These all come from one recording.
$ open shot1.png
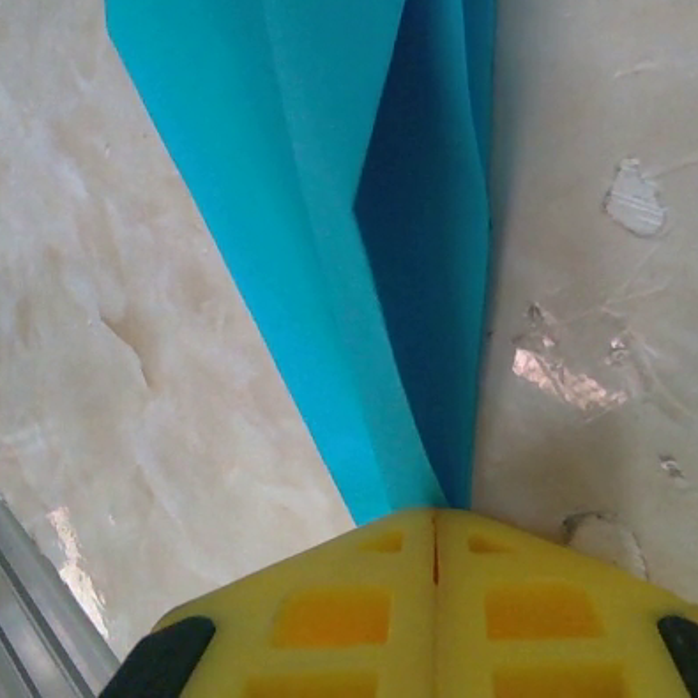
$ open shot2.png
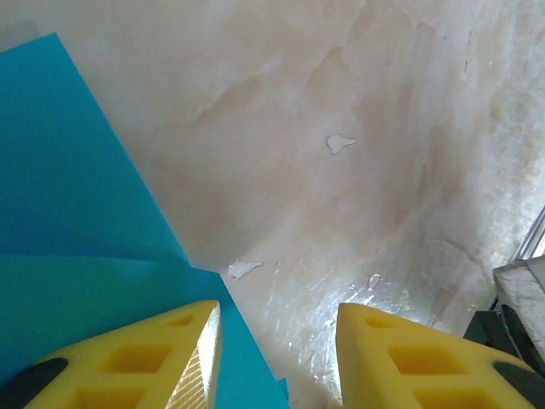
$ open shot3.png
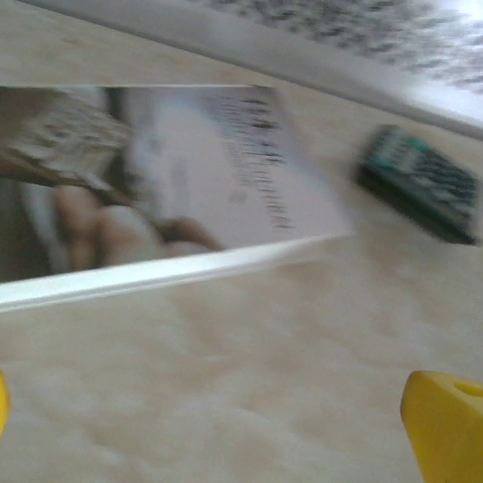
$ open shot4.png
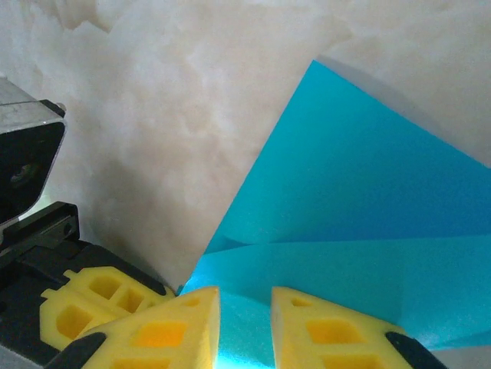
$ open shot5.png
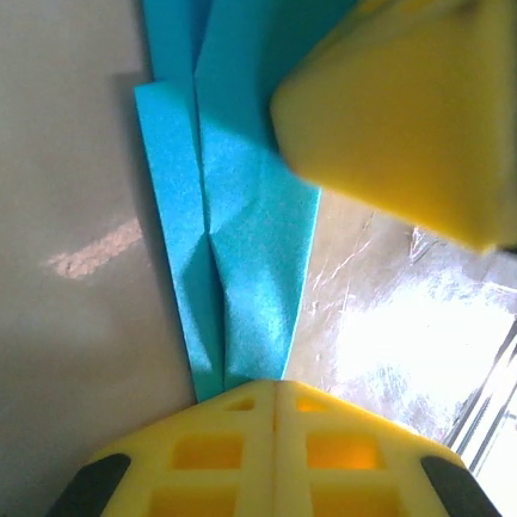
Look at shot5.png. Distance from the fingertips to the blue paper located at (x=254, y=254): 0.03 m.
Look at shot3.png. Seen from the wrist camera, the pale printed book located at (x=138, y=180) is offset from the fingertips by 0.05 m to the left.
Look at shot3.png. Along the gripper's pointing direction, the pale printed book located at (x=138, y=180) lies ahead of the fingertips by 0.20 m.
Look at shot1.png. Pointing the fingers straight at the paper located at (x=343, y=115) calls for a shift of 0.01 m to the left and 0.05 m up.
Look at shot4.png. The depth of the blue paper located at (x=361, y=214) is 0.07 m.
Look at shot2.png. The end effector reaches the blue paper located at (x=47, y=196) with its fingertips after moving 0.04 m to the left, 0.04 m up and 0.01 m back.
